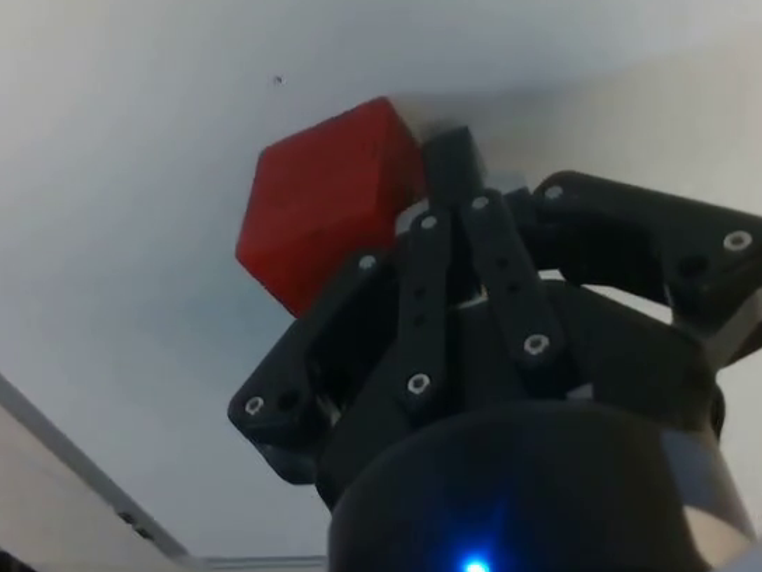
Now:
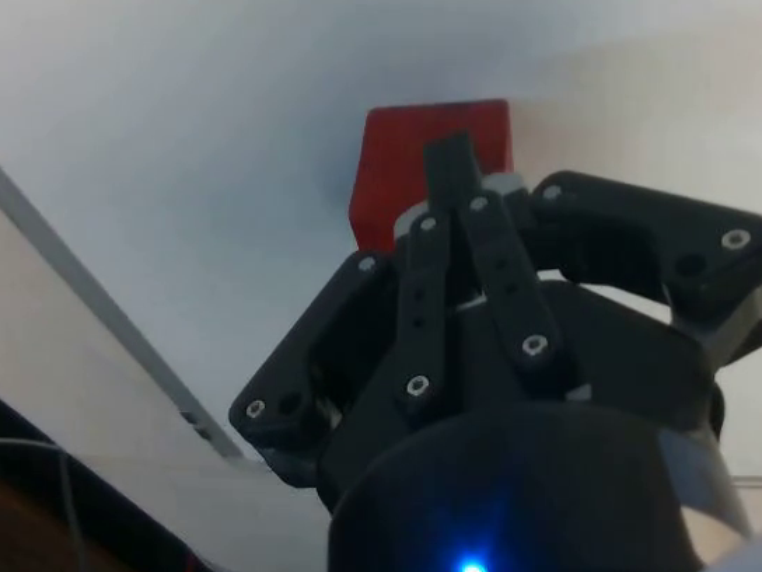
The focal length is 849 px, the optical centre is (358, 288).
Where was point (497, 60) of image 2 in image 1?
hidden
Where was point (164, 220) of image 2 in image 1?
[73, 324]
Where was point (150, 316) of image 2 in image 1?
[72, 418]
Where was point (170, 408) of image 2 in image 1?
[106, 509]
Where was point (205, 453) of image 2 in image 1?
[147, 553]
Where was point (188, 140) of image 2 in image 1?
[86, 247]
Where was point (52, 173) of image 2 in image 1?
out of view
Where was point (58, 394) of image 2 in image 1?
out of view
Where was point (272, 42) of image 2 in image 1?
[154, 153]
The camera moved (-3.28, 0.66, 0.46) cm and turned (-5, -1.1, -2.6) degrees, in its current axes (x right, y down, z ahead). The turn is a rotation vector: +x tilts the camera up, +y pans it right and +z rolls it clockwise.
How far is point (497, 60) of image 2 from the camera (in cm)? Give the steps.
Match in image 1: hidden, so can't triangulate
Depth ≈ 27.5 cm
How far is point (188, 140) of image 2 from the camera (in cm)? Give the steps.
Match in image 1: (86, 247)
Lens distortion: small
Corrected for the turn = (86, 247) rotated by (5, 1.1, 2.6) degrees = (105, 161)
Disparity in x = 105 - 188 = -83 px
Pixels from centre = 105 - 358 = -253 px
Depth = (focal length * move right - pixels from centre * move ahead) / disparity = (849 * (-3.28) - (-253) * 0.46) / (-83) = (-2784.72 - (-116.38)) / (-83) = -2668.34 / (-83) = 32.1 cm
